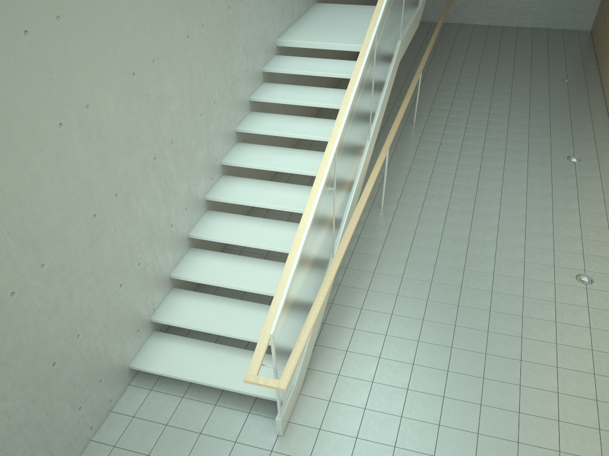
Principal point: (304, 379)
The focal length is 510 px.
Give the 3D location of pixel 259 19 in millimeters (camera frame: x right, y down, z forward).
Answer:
(-513, -4106, 5767)

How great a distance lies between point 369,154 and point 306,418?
10.0ft

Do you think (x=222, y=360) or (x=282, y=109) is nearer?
(x=222, y=360)

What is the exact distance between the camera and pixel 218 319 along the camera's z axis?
15.7 feet

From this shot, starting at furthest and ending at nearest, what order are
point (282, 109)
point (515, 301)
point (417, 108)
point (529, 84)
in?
point (529, 84) → point (417, 108) → point (282, 109) → point (515, 301)

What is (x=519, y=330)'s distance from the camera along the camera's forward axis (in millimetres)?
5052

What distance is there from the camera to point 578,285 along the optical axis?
18.0 ft

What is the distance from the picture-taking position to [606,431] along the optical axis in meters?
4.23

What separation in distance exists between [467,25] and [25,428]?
43.3ft

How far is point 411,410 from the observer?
14.5 feet

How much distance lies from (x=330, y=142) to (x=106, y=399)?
299 centimetres

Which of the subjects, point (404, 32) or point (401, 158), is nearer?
point (404, 32)

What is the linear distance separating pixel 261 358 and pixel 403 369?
1.66 metres

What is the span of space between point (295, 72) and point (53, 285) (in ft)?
13.9

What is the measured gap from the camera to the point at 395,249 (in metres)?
6.02

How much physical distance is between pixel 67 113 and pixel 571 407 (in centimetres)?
450

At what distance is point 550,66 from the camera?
9897mm

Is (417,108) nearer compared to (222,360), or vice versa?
(222,360)

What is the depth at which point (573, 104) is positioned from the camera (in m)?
8.67

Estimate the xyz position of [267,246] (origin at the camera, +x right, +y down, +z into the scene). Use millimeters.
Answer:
(-362, -1312, 5002)

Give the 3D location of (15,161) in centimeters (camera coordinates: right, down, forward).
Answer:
(-172, -129, 300)

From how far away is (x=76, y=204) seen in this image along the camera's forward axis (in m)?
3.57

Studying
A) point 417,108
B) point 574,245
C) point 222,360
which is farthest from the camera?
point 417,108
